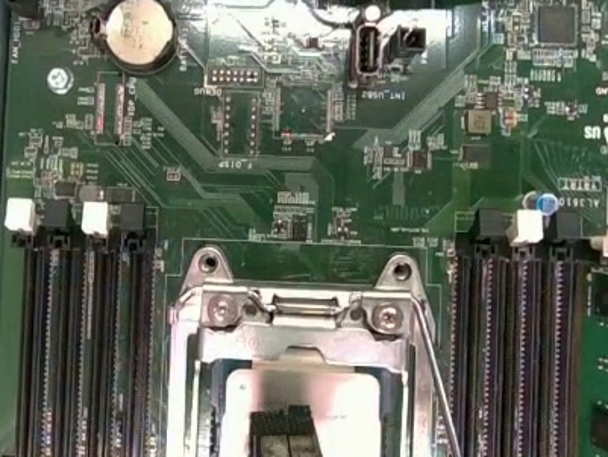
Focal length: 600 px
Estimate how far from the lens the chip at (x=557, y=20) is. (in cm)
17.6
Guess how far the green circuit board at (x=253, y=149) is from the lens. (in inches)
7.0
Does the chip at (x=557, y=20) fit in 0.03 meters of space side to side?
Yep
